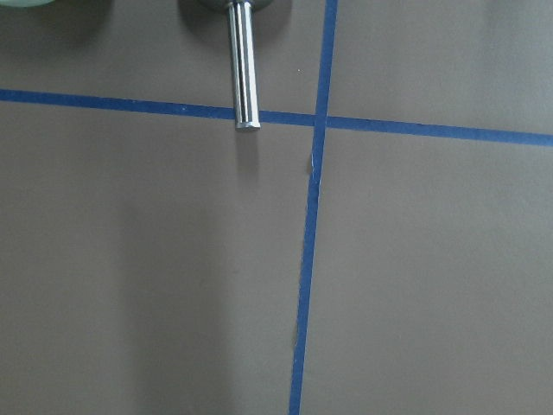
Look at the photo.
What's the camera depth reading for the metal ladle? Looks like 29.3cm.
